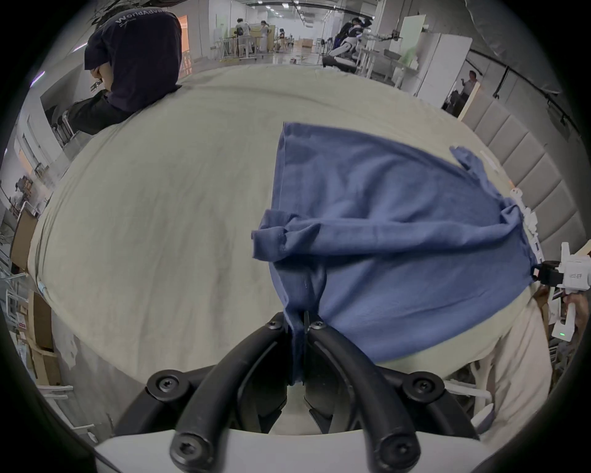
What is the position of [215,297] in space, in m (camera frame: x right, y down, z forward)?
(-0.062, 0.047, 0.122)

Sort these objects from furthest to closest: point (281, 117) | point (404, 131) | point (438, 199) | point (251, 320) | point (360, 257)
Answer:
point (404, 131) → point (281, 117) → point (438, 199) → point (360, 257) → point (251, 320)

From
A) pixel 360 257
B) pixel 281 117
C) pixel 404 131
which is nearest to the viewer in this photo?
pixel 360 257

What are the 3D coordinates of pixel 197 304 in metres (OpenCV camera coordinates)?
(-0.077, 0.053, 0.118)

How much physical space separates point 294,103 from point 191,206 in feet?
0.972

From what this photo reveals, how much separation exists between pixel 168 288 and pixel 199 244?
0.049m

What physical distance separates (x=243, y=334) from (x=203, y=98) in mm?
511

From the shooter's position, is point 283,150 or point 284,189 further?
point 283,150

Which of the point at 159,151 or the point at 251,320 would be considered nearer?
the point at 251,320

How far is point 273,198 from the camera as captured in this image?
16.9 centimetres

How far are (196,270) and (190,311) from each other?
0.114 ft

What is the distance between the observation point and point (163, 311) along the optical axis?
111 millimetres

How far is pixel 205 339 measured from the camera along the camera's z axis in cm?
10.6

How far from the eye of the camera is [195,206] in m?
0.159

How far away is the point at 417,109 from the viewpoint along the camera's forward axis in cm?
45.8

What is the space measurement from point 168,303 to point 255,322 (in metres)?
0.076

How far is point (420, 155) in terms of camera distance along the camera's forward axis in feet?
0.751

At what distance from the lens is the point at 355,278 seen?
0.435ft

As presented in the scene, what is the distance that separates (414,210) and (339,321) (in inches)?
6.29

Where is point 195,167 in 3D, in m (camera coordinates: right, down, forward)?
(-0.126, -0.087, 0.186)

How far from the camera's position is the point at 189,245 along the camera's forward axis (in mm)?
140

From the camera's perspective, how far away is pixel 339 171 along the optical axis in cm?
19.5
